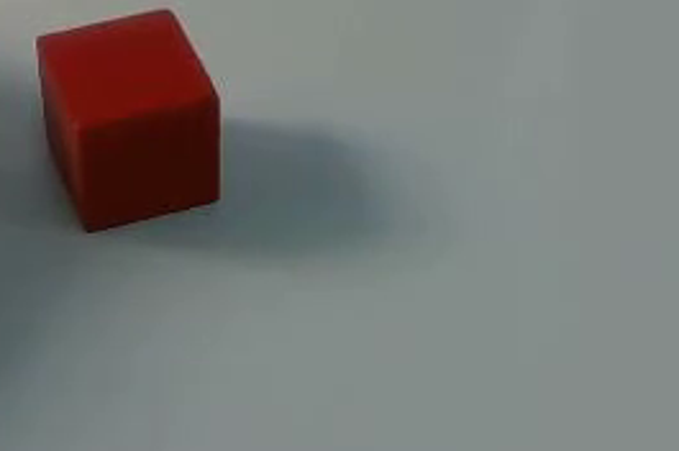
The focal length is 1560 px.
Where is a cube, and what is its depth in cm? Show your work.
Position in the image: (134, 108)
Edge pixels: (110, 20), (156, 214)
Size in the image = √((156 - 110)² + (214 - 20)²) = 199 px
True size ≈ 6.8 cm
Depth = focal length × true size / size in the image = 1560 × 6.8 / 199 = 53.3 cm
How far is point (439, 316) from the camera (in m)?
0.510
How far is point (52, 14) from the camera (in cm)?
61.6
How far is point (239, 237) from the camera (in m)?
0.535
